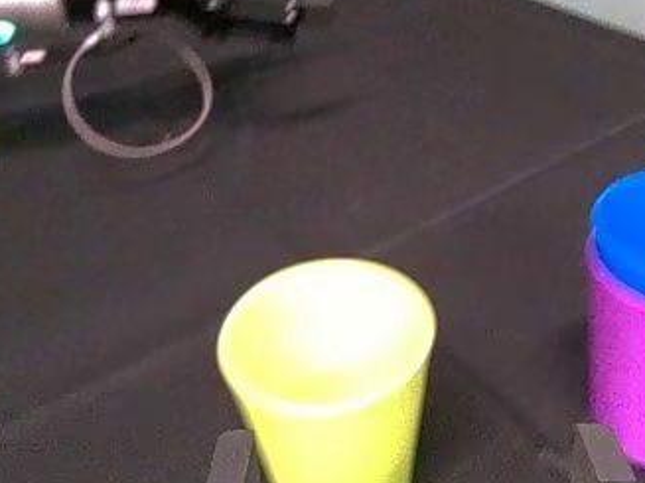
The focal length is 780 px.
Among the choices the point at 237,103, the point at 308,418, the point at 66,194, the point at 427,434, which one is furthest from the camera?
the point at 237,103

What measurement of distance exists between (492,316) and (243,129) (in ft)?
0.766

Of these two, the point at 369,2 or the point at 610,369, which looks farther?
the point at 369,2

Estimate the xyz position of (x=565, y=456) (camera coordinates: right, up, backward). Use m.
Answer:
(0.090, -0.080, -0.286)

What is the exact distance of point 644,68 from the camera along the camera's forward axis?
53.9 centimetres

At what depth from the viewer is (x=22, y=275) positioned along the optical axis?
407 mm

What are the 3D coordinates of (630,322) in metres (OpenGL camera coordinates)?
(0.097, -0.025, -0.239)

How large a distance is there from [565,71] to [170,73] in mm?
292

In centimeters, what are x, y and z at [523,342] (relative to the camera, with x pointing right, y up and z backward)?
(8.8, -4.4, -33.5)

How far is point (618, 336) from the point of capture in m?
0.248

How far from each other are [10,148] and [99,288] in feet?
0.578

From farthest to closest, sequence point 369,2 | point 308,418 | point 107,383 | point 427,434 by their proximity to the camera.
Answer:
point 369,2 → point 107,383 → point 427,434 → point 308,418

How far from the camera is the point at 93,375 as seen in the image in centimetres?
34.4

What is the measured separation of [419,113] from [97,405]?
0.935ft

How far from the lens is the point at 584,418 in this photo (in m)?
0.299

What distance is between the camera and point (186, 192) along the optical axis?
0.458 m

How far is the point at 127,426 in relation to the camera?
319mm

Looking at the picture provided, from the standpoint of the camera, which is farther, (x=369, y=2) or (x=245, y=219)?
(x=369, y=2)

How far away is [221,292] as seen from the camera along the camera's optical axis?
1.252 feet

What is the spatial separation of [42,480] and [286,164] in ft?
0.772

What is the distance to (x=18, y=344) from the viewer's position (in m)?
0.364

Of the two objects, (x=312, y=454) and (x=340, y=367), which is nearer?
(x=312, y=454)

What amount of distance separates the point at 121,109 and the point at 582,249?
1.089ft
